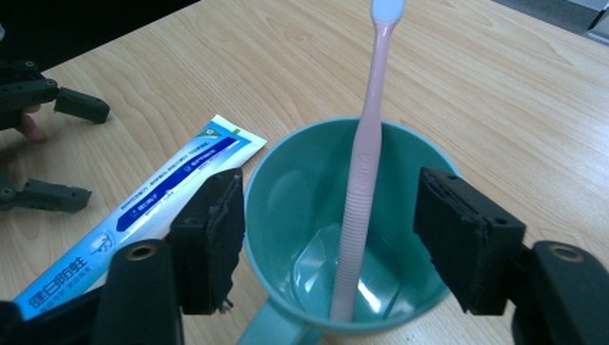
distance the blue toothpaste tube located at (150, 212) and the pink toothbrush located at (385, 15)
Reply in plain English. The blue toothpaste tube located at (150, 212) and the pink toothbrush located at (385, 15) are 184 millimetres apart.
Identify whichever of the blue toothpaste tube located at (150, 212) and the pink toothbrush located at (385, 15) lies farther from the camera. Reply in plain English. Of the blue toothpaste tube located at (150, 212) and the pink toothbrush located at (385, 15), the one with the larger depth is the blue toothpaste tube.
